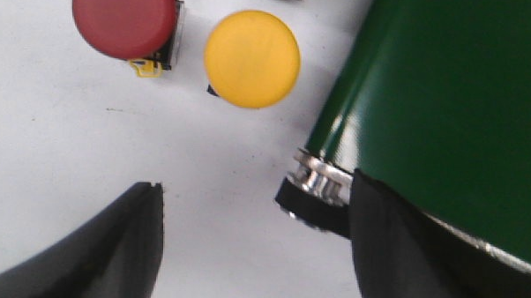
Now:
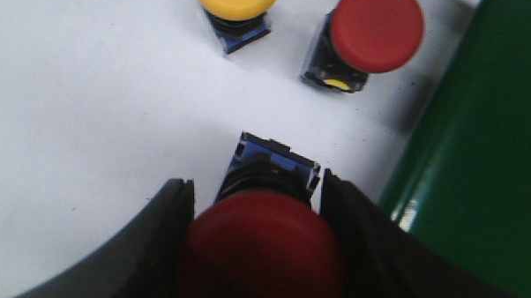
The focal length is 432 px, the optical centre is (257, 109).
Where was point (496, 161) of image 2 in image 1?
[441, 48]
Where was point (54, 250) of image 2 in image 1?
[15, 163]
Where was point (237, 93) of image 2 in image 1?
[191, 2]
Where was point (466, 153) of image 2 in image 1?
[410, 41]
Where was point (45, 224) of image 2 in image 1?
[4, 137]
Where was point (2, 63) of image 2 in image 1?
out of view
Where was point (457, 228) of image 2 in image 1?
[400, 116]
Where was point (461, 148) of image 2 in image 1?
[406, 35]
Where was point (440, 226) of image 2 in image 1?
[383, 113]
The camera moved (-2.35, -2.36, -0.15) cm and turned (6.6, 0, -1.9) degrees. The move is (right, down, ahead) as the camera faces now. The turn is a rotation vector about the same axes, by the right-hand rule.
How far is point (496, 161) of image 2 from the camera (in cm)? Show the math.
Match in image 1: (441, 48)
Lens distortion: small
Without the rotation = (441, 48) rotated by (-6.6, 0, 1.9) degrees = (440, 104)
Disparity in y = 104 - 161 = -57 px
Pixels from centre = 104 - 109 = -5 px
Depth = (focal length · move down - pixels from centre · move ahead) / disparity = (432 · (-2.36) - (-5) · (-0.15)) / (-57) = (-1019.52 - 0.75) / (-57) = -1020.27 / (-57) = 17.9 cm
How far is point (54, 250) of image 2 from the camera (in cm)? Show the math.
Match in image 1: (15, 163)
Lens distortion: small
Without the rotation = (15, 163) rotated by (-6.6, 0, 1.9) degrees = (8, 206)
Disparity in x = 8 - 54 = -46 px
Pixels from centre = 8 - 257 = -249 px
Depth = (focal length · move right - pixels from centre · move ahead) / disparity = (432 · (-2.35) - (-249) · (-0.15)) / (-46) = (-1015.2 - 37.35) / (-46) = -1052.55 / (-46) = 22.9 cm
